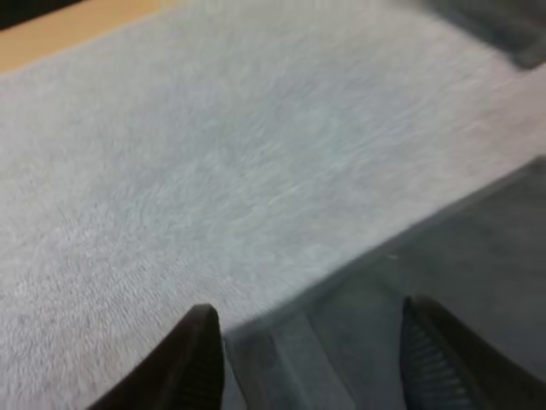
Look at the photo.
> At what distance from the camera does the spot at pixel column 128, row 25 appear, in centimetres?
approx. 30.1 centimetres
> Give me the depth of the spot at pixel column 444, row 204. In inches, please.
approx. 12.0 inches
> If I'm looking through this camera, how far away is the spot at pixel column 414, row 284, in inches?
approx. 11.4 inches
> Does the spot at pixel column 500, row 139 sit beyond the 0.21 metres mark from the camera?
yes
